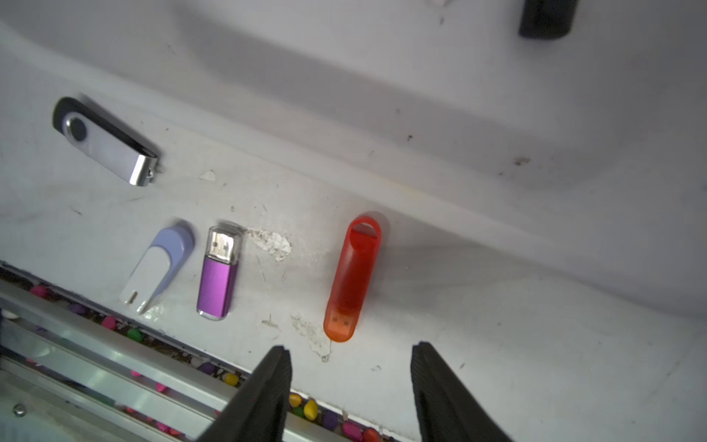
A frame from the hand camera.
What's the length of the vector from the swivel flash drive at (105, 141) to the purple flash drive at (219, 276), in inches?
Estimated: 3.4 inches.
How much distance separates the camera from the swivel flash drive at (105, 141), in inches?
Somewhere near 5.0 inches.
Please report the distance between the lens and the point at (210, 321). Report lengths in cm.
Looks like 15.1 centimetres.
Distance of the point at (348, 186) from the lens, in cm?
Depth: 12.3 centimetres.
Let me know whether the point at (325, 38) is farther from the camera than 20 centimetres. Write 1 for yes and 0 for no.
0
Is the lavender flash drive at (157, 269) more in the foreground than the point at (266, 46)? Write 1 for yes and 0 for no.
0
